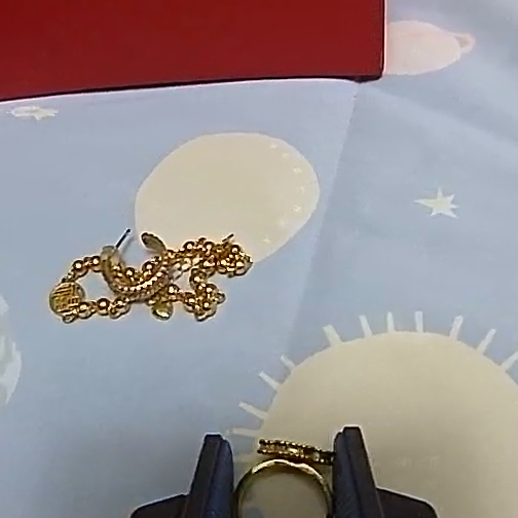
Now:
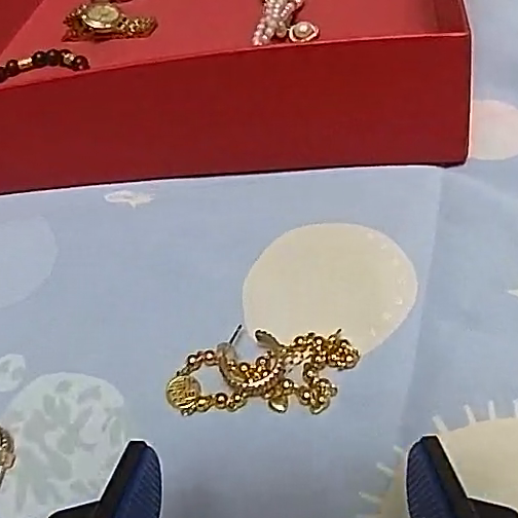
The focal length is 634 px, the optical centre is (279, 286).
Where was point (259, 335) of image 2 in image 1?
[146, 239]
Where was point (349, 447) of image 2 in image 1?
[233, 355]
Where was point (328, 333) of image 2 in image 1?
[219, 238]
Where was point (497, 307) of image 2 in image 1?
[403, 218]
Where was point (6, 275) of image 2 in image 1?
out of view
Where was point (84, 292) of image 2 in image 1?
out of view
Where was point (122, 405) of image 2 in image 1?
[5, 313]
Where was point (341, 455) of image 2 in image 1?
[224, 365]
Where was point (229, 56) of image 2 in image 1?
out of view
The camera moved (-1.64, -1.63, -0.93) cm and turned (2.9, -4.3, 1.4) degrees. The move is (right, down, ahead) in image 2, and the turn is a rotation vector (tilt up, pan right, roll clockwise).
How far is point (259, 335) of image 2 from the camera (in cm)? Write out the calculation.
In image 1: (146, 239)
Lens distortion: small
Corrected for the turn = (146, 239) rotated by (-2.9, 4.3, -1.4) degrees = (195, 274)
Shift in x = 195 - 259 = -64 px
Pixels from centre = 195 - 279 = -84 px
Depth = (focal length * move right - pixels from centre * move ahead) / shift = (634 * (-1.64) - (-84) * (-0.93)) / (-64) = (-1039.76 - 78.12) / (-64) = -1117.88 / (-64) = 17.5 cm
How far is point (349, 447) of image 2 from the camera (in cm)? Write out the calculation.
In image 1: (233, 355)
Lens distortion: small
Corrected for the turn = (233, 355) rotated by (-2.9, 4.3, -1.4) degrees = (283, 388)
Shift in x = 283 - 349 = -66 px
Pixels from centre = 283 - 279 = 4 px
Depth = (focal length * move right - pixels from centre * move ahead) / shift = (634 * (-1.64) - 4 * (-0.93)) / (-66) = (-1039.76 - (-3.72)) / (-66) = -1036.04 / (-66) = 15.7 cm
